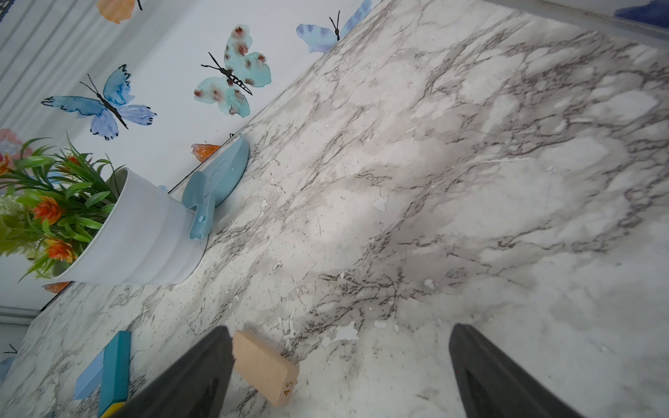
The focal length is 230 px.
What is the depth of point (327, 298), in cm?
20.7
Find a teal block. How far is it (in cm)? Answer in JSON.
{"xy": [117, 350], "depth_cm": 31.3}
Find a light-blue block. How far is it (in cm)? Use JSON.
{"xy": [89, 379], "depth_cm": 31.9}
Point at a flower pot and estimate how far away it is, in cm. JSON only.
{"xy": [140, 250], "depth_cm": 26.2}
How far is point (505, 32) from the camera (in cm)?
23.4
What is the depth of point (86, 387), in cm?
32.0
